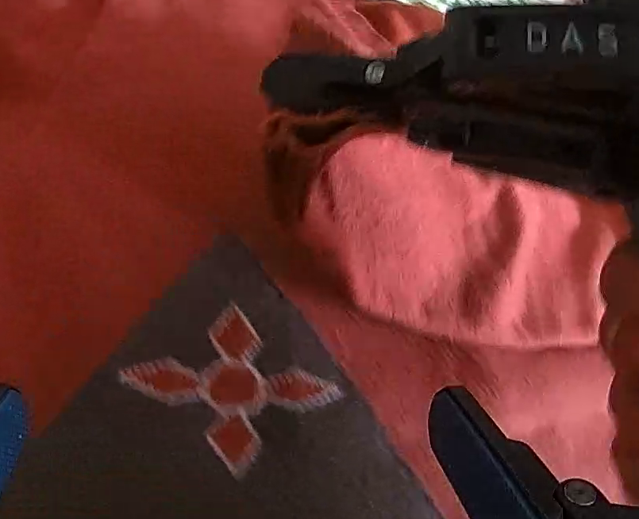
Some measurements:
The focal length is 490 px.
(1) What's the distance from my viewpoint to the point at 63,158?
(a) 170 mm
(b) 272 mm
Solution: a
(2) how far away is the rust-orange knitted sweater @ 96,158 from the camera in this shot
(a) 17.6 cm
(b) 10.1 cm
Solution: a
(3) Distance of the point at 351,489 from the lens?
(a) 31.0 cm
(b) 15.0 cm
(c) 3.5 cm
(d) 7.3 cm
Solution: b
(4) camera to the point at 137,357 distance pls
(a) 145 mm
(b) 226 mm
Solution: a
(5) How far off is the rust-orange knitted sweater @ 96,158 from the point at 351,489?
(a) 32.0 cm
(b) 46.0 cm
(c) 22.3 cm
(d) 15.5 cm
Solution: d
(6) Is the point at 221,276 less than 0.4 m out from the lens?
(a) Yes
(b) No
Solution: a
